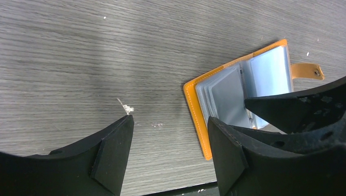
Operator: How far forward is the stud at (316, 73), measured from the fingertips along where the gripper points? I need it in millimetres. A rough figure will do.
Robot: It's 82 mm.
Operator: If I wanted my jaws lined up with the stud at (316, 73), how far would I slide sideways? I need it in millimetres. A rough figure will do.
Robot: Roughly 184 mm to the right.
